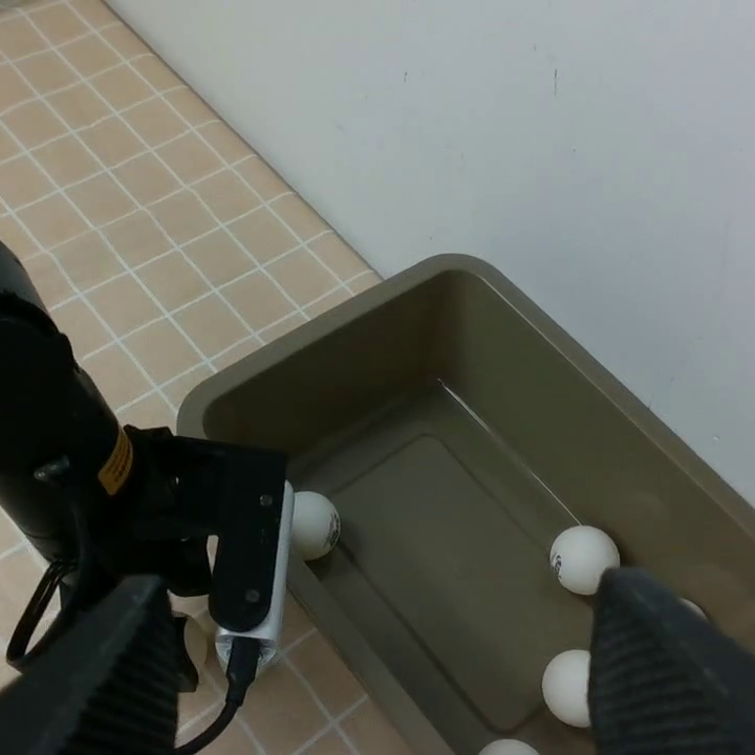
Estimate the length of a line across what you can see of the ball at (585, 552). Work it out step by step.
Physical size: about 3.9 cm
Opposite edges: (560, 582), (603, 533)
Apparent size = sqrt((603 - 560)^2 + (582 - 533)^2) = 65 px
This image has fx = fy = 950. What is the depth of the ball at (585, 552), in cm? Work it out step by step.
Depth = focal length * physical size / apparent size = 950 * 3.9 / 65 = 57.0 cm
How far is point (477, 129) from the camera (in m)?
0.550
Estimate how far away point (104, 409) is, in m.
0.378
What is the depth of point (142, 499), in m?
0.408
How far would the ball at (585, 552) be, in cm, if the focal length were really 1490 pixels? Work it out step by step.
Depth = focal length * physical size / apparent size = 1490 * 3.9 / 65 = 89.4 cm
